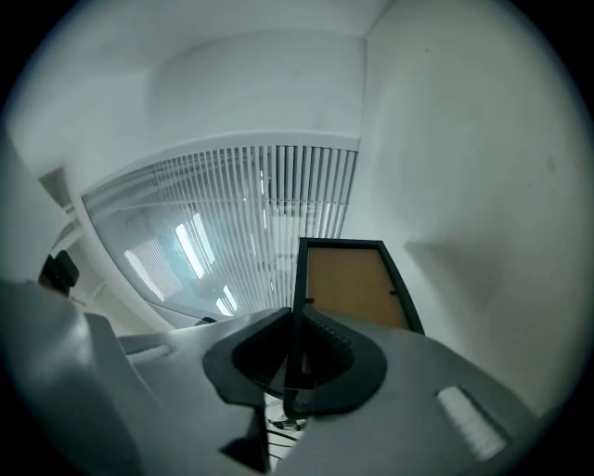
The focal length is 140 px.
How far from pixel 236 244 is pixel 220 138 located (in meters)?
0.36

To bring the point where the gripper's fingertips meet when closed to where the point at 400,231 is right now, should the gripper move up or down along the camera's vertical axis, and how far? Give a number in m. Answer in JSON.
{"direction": "up", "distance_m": 0.059}

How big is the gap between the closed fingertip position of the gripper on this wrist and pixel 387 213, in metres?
0.21

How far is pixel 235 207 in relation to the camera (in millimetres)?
436

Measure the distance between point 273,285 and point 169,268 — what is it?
60.8cm

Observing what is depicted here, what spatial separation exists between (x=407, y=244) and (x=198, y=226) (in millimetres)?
615

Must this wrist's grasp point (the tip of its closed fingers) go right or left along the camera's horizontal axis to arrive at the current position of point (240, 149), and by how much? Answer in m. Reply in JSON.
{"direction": "left", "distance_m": 0.143}

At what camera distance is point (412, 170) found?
14.0cm

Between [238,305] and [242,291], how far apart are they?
0.17m

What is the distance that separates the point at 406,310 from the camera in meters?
0.10

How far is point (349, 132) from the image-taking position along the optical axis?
28.0 centimetres

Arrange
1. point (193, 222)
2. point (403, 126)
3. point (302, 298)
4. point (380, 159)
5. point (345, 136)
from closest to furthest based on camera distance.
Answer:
point (302, 298), point (403, 126), point (380, 159), point (345, 136), point (193, 222)

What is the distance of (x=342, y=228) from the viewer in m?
0.45

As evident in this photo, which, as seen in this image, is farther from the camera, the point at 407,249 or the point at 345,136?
the point at 345,136

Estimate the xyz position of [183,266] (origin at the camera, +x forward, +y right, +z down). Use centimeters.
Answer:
(60.1, -58.4, 15.5)

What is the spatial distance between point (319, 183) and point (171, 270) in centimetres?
88.0

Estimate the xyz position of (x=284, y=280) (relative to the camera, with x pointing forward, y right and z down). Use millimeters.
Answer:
(616, -54, 199)

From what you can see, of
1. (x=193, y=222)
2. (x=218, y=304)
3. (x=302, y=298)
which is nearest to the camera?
(x=302, y=298)

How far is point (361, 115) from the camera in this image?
25.3 centimetres

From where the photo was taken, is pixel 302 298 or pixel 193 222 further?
pixel 193 222

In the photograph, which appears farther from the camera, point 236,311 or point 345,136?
point 236,311

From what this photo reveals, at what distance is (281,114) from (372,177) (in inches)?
9.83

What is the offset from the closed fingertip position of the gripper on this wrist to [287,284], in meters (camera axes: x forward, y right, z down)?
(0.525, -0.036, 0.169)

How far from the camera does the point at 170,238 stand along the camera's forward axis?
0.51m

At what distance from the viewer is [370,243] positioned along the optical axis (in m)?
0.14

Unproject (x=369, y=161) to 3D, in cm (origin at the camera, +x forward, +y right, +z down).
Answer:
(25.1, 15.2, -15.5)

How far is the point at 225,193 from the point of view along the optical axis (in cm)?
40.9
